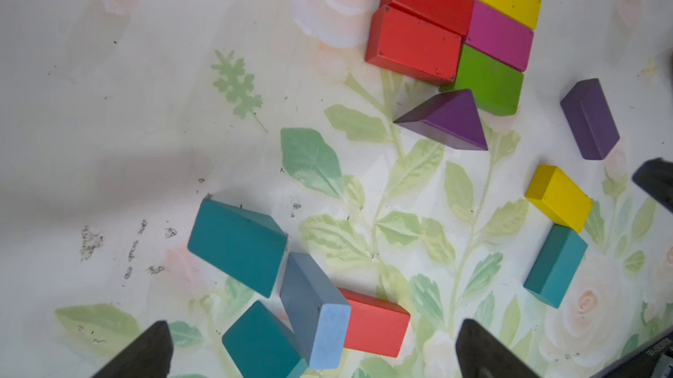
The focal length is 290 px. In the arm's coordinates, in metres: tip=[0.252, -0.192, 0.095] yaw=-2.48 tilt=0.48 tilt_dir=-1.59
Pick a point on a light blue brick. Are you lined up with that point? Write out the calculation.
Light blue brick: at (316, 305)
Going straight down, the gripper lands at: (273, 247)
Error right in the image ≈ 0.011 m
Error up in the image ≈ -0.011 m
Image right, in the arm's axes = (cos(yaw), sin(yaw)) = (cos(-2.48), sin(-2.48)) = (-0.789, -0.614)
Image up, in the arm's axes = (-sin(yaw), cos(yaw)) = (0.614, -0.789)
Move = error right × image right + error up × image up = 0.011 × (-0.789, -0.614) + (-0.011) × (0.614, -0.789) = (-0.015, 0.002) m
Goal = tip + move = (0.252, -0.192) + (-0.015, 0.002) = (0.237, -0.190) m
Distance to move = √((-0.015)² + 0.002²) = 0.015 m
Lined up (within 0.02 m)? 0.015 < 0.02, so yes
